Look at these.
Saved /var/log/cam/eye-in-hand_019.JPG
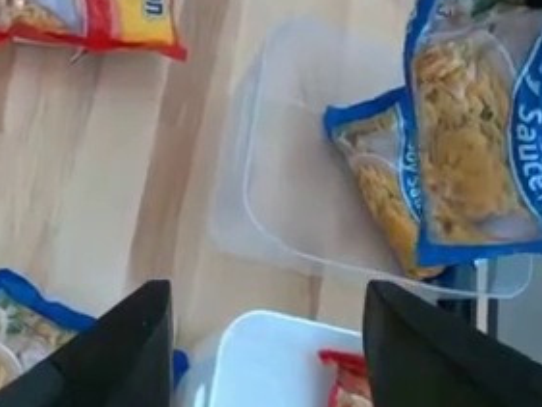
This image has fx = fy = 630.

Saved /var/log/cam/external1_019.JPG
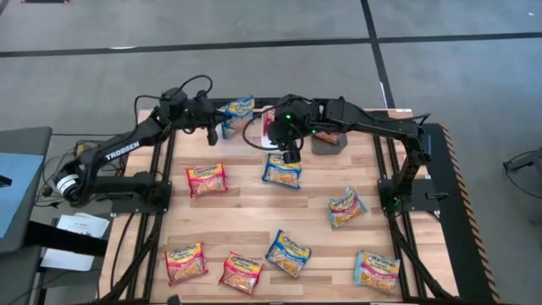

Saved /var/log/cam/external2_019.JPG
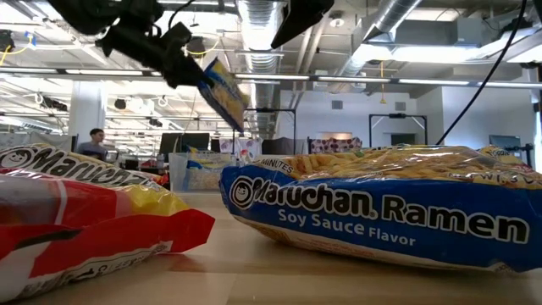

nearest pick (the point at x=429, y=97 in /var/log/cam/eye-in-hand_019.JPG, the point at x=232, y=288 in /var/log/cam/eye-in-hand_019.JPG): The point at x=429, y=97 in /var/log/cam/eye-in-hand_019.JPG
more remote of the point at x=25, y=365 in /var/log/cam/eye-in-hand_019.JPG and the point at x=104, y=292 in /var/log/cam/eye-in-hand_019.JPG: The point at x=104, y=292 in /var/log/cam/eye-in-hand_019.JPG
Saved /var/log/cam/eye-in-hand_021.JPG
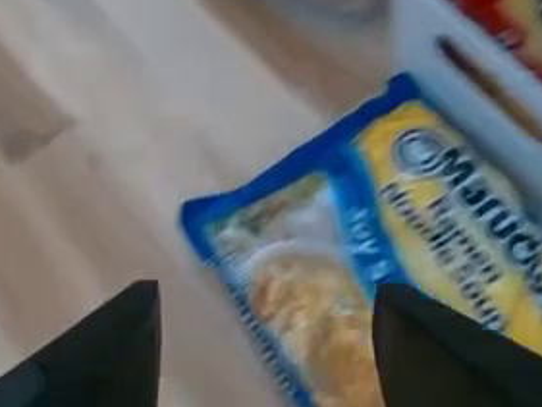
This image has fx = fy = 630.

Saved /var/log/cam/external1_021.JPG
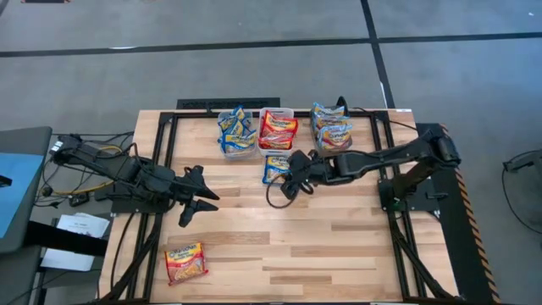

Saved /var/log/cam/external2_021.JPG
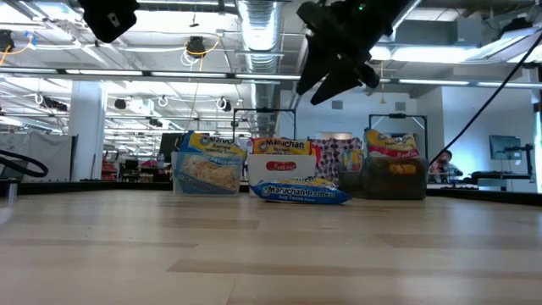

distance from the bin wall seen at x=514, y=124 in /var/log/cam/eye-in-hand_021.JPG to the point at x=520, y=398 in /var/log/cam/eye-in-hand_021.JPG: 0.192 meters
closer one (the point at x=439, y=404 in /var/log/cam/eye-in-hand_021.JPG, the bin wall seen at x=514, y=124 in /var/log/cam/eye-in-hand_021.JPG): The point at x=439, y=404 in /var/log/cam/eye-in-hand_021.JPG
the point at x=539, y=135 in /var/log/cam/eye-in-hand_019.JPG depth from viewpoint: 0.239 meters
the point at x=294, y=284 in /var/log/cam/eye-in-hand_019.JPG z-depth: 0.425 meters
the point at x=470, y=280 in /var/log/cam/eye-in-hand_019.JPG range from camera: 0.417 meters
